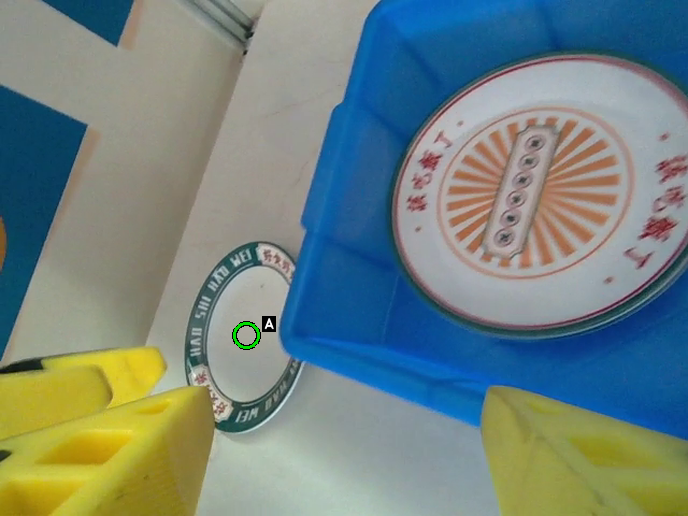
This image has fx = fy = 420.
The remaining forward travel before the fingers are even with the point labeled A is 10.6 inches.
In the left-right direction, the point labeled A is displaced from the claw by 3.9 inches to the left.
